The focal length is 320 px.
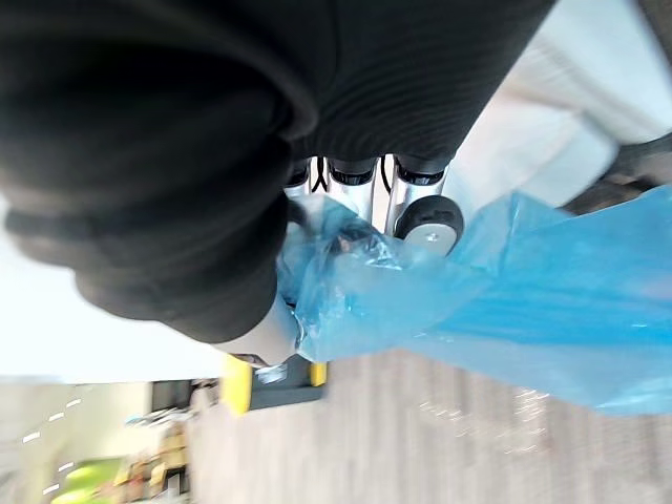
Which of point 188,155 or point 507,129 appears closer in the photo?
point 188,155

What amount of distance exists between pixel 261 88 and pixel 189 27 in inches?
0.47

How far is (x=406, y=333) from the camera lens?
0.428ft

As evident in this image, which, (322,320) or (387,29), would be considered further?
(322,320)

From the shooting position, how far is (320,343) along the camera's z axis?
0.391 feet

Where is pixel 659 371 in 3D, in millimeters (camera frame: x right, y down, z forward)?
(175, 56, 162)

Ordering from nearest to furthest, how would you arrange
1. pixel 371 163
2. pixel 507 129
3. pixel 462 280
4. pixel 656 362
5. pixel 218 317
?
pixel 218 317 < pixel 371 163 < pixel 462 280 < pixel 656 362 < pixel 507 129

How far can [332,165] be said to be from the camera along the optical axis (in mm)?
107

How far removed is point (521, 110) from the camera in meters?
0.34

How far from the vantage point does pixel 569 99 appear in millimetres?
316

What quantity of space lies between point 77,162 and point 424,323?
12.2 cm

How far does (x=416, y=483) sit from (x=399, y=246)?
3.205 ft

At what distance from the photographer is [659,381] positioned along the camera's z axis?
0.532 feet

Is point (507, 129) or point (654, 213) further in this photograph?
point (507, 129)

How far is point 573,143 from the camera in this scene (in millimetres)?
380

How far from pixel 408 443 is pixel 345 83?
1.01 metres

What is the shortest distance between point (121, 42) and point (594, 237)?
0.720 feet

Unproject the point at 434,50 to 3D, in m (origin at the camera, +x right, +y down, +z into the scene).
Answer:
(0.017, -0.033, 0.049)

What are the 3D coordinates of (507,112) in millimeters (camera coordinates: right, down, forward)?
(196, -163, 343)

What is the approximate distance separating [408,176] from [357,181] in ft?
0.06

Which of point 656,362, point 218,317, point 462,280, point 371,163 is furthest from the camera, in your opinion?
point 656,362

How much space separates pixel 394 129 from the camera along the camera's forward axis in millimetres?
68

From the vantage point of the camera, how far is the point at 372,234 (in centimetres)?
11.3
